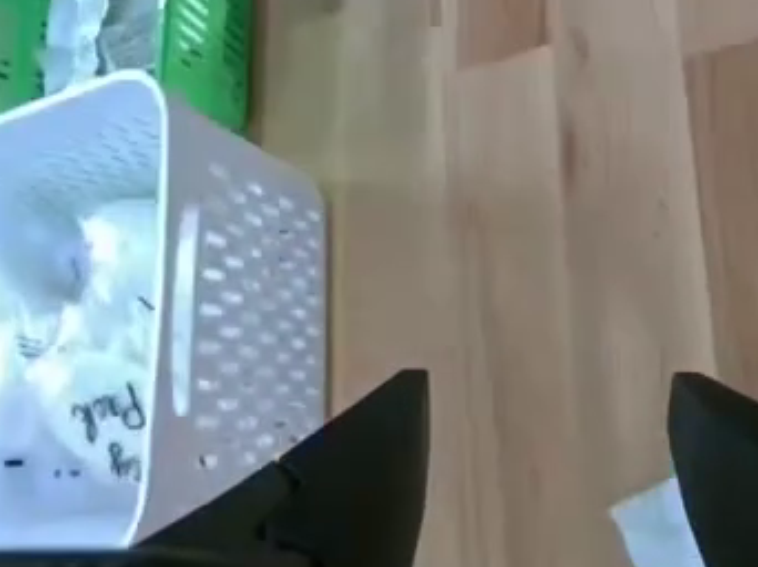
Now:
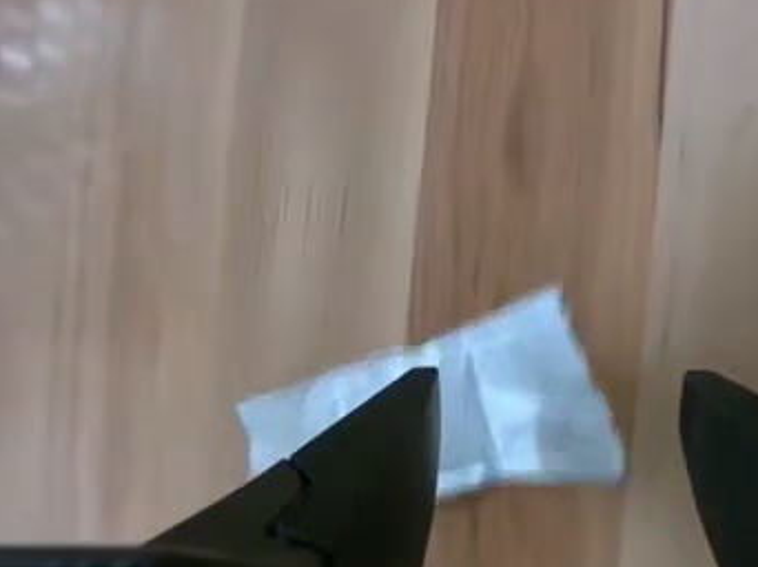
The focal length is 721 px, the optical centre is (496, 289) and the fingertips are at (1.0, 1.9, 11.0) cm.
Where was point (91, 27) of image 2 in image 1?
[457, 279]
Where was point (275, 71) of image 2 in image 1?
[596, 286]
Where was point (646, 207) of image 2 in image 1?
out of view
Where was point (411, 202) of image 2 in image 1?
[709, 356]
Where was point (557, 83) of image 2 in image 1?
out of view
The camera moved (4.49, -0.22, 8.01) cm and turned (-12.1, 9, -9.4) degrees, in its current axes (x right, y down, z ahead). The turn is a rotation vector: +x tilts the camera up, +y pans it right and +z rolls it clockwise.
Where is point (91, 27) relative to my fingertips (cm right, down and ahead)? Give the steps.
Same point in image 1: (457, 279)
Lens distortion: small
Corrected for the turn = (457, 279) rotated by (12.1, -9, 9.4) degrees = (354, 106)
Parallax in x = 354 − 91 = 263 px
Pixels from centre = 354 − 496 = -142 px
Depth = (focal length × move right − pixels from centre × move ahead) ÷ parallax = (721 × 4.49 − (-142) × 8.01) ÷ 263 = (3237.29 − (-1137.42)) ÷ 263 = 4374.71 ÷ 263 = 16.6 cm
Right of the camera ≈ -9.4 cm
Down from the camera ≈ -6.2 cm
From the fingertips = (right, down, depth) − fingertips = (-9.4, -6.2, 16.6) − (1.0, 1.9, 11.0) = (-10.4, -8.1, 5.6) cm
If I closed now, would that point be between the fingertips? no
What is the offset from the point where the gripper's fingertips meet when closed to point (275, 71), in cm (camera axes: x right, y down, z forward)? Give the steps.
Same point in image 1: (596, 286)
Lens distortion: small
Corrected for the turn = (596, 286) rotated by (12.1, -9, 9.4) degrees = (495, 140)
Parallax in x = 495 − 275 = 220 px
Pixels from centre = 495 − 496 = -1 px
Depth = (focal length × move right − pixels from centre × move ahead) ÷ parallax = (721 × 4.49 − (-1) × 8.01) ÷ 220 = (3237.29 − (-8.01)) ÷ 220 = 3245.3 ÷ 220 = 14.8 cm
Right of the camera = (x − centre x) × depth ÷ focal length = (275 − 496) × 14.8 ÷ 721 = -4.5 cm
Down from the camera = (y − centre y) × depth ÷ focal length = (71 − 289) × 14.8 ÷ 721 = -4.5 cm
From the fingertips = (right, down, depth) − fingertips = (-4.5, -4.5, 14.8) − (1.0, 1.9, 11.0) = (-5.5, -6.4, 3.8) cm
If I closed now, would that point be between the fingertips? no
